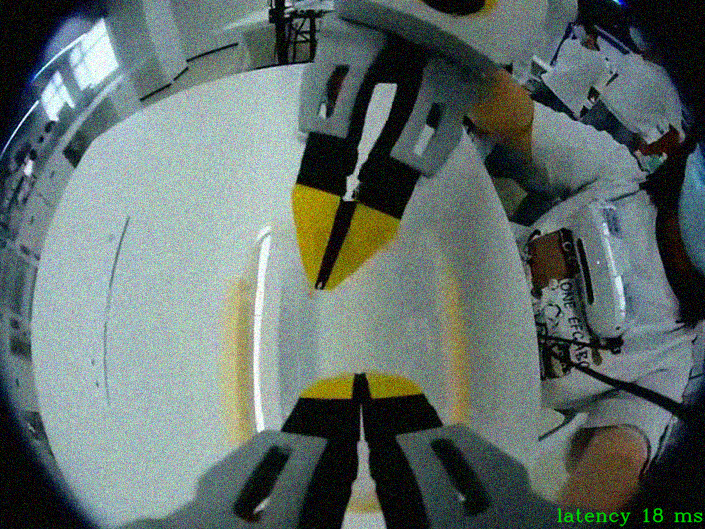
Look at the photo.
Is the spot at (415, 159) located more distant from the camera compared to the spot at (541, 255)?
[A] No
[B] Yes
A
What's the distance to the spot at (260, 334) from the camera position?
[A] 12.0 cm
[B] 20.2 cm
B
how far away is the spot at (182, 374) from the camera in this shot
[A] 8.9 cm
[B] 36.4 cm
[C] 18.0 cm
C
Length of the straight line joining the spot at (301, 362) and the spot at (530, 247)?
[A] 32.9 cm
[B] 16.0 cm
A
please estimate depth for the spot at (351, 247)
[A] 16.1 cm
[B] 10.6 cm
B
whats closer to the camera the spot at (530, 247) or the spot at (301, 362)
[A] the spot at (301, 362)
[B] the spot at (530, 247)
A
